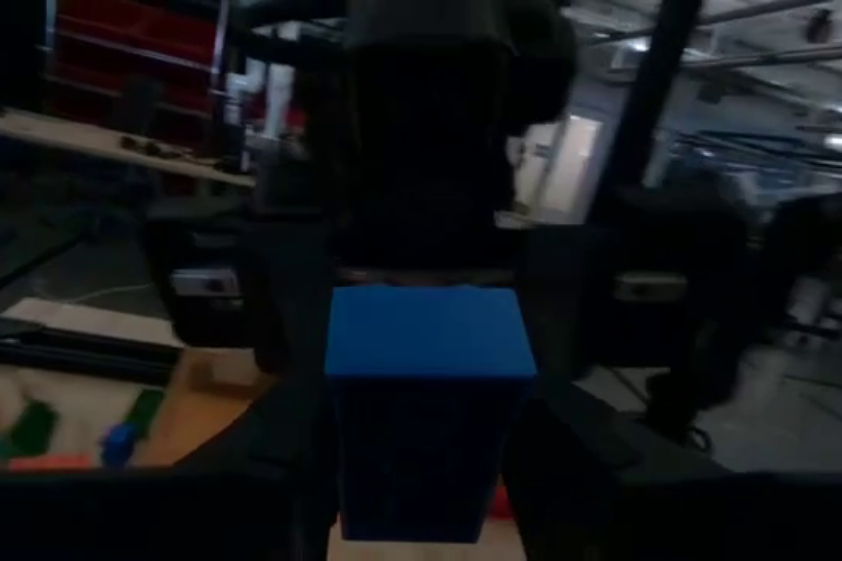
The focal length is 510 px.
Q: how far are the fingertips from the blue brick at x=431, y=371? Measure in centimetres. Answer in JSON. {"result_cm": 2.9}
